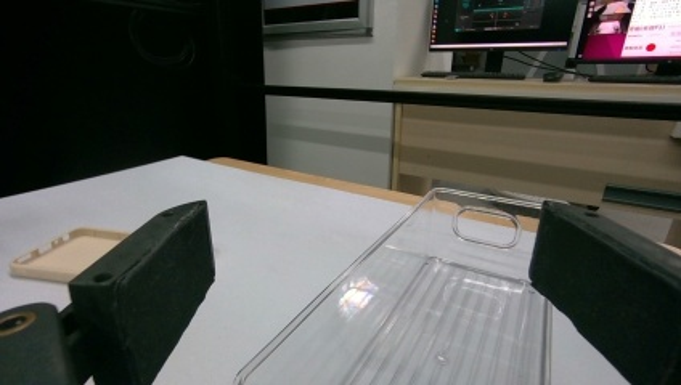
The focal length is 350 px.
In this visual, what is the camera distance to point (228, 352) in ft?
0.750

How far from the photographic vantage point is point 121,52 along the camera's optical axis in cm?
130.0

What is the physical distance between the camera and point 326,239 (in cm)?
38.0

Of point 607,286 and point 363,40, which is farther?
point 363,40

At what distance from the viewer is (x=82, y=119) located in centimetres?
121.4

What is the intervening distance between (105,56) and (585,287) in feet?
5.168

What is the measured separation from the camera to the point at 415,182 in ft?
5.807

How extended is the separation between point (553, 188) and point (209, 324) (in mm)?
1383

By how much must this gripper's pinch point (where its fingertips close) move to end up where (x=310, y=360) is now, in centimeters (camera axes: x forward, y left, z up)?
(6.2, 2.3, -7.8)

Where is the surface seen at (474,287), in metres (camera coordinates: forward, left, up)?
(0.289, -0.112, -0.080)

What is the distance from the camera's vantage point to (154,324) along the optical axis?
2.67 inches

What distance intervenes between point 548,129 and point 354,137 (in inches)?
31.39

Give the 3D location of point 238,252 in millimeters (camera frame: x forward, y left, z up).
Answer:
(354, 103, -62)

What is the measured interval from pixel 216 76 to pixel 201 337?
150.2cm

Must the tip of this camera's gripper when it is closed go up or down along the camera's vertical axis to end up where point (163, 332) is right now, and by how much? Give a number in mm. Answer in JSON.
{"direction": "down", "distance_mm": 22}

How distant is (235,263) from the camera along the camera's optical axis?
1.090 feet

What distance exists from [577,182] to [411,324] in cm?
129.0

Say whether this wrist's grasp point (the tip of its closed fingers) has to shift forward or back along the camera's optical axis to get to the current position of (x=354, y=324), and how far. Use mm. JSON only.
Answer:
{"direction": "forward", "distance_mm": 100}

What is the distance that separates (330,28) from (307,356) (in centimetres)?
155.1

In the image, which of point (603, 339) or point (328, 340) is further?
point (328, 340)

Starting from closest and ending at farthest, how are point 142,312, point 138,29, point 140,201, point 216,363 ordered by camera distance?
point 142,312, point 216,363, point 140,201, point 138,29

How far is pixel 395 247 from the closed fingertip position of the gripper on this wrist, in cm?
15.4

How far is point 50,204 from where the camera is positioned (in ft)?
1.537

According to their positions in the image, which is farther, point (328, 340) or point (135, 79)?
point (135, 79)

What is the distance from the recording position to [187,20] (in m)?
1.470

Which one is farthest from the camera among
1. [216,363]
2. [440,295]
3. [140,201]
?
[140,201]

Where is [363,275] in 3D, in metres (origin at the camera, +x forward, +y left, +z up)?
(0.213, -0.015, -0.051)
